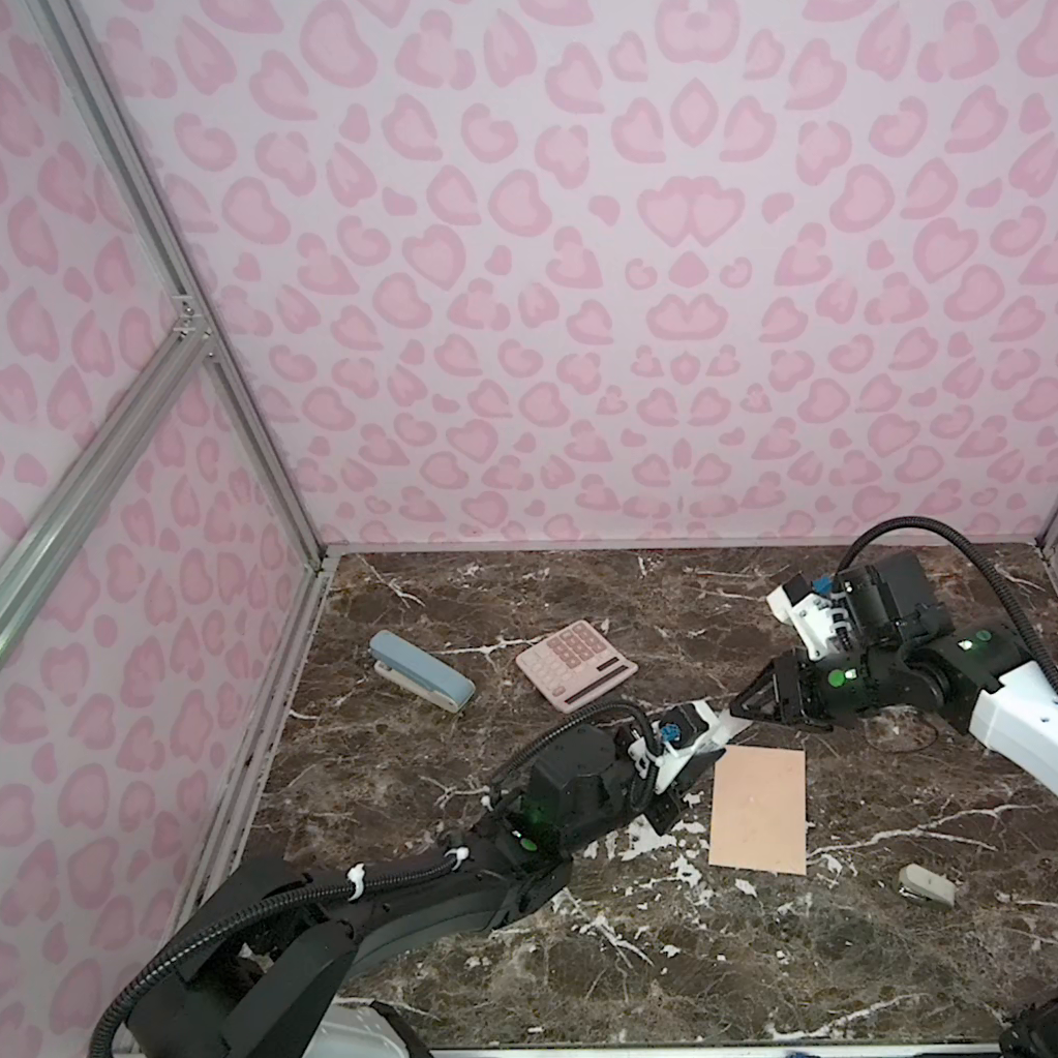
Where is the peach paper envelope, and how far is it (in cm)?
(757, 821), 93.8 cm
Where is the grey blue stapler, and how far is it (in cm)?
(412, 668), 102.8 cm
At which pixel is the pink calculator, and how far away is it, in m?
(576, 662), 1.066 m
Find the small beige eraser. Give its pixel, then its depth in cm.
(915, 879), 84.9 cm
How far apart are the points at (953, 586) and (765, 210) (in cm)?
60.9
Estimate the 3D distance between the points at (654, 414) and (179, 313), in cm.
59.7
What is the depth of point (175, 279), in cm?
89.7
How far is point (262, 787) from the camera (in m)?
0.982
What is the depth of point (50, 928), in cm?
73.8
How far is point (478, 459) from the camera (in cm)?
114.8
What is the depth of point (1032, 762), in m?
0.533
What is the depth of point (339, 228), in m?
0.894
